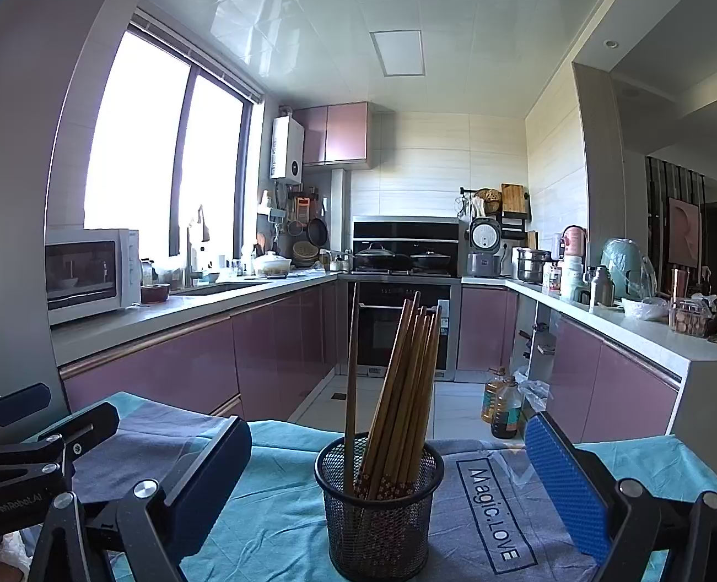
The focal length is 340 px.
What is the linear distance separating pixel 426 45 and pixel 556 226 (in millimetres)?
1503

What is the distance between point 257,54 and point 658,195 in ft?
12.687

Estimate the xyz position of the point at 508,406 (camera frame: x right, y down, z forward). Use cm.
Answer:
(81.6, 62.3, 164.3)

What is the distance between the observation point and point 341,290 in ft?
8.418

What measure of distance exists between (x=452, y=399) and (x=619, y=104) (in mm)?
2813

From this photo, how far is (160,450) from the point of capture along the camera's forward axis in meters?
0.332

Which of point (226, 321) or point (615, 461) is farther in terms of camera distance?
point (226, 321)

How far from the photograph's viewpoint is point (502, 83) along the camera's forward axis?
6.742 ft

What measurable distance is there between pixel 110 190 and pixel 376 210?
2.231 m

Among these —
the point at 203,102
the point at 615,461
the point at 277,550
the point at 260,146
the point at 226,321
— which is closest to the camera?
the point at 277,550

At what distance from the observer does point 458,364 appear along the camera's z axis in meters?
2.449

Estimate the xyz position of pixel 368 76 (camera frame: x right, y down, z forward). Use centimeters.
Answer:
(4.0, -163.3, 219.2)

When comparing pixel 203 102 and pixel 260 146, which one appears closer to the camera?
pixel 203 102

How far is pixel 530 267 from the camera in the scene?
200.4cm

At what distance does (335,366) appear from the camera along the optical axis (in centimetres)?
261.2

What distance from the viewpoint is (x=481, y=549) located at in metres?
0.208

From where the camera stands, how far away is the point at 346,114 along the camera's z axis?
8.862ft

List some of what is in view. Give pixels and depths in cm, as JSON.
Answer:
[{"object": "cloth", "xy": [285, 566], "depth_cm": 19.7}]
